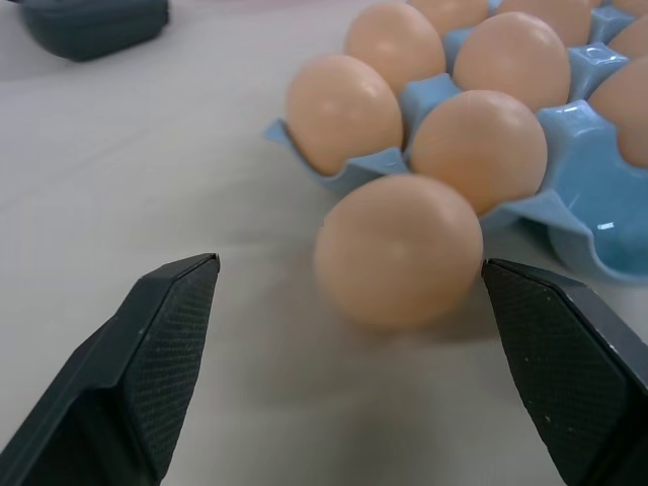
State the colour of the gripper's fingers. The gripper's fingers are black.
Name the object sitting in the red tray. The tray is blue, and it holds eggs
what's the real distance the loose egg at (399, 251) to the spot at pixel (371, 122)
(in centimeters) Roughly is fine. About 5 centimeters
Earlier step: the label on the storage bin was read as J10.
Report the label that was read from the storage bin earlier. The storage bin's label was read as J10.
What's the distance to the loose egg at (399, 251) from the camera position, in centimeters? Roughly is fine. About 9 centimeters
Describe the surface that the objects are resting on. A plain, pale, whitish surface
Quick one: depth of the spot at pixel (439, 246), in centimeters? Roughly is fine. About 9 centimeters
